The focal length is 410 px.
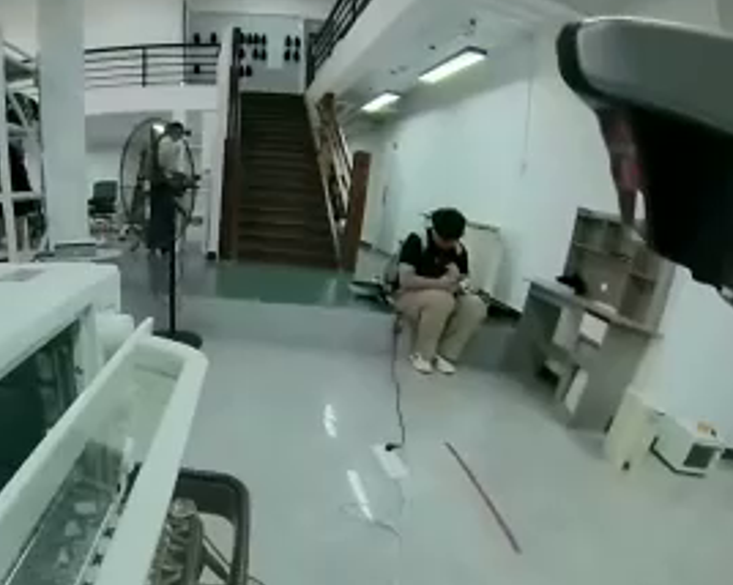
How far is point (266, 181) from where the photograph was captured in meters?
5.667

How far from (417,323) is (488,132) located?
274.1cm

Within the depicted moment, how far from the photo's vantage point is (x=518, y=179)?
14.806 ft

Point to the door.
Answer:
(94, 512)

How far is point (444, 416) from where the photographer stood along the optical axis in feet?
7.838

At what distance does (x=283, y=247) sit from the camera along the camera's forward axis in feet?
17.797

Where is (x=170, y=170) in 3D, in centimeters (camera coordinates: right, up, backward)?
(-113.1, 81.9, -246.1)

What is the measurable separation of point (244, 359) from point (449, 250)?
182.4cm

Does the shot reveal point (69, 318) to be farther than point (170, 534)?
No

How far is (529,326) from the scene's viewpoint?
3.739 metres

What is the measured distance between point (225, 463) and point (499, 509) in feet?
3.643

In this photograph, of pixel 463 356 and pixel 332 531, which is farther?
pixel 463 356

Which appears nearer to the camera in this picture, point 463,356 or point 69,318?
point 69,318

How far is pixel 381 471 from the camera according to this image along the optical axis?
1.661m

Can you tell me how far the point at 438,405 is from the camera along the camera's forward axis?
253.3 cm

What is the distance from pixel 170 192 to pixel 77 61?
108.4 cm

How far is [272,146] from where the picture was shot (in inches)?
232.36

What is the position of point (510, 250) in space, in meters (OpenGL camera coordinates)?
(1.418, 0.441, -4.550)
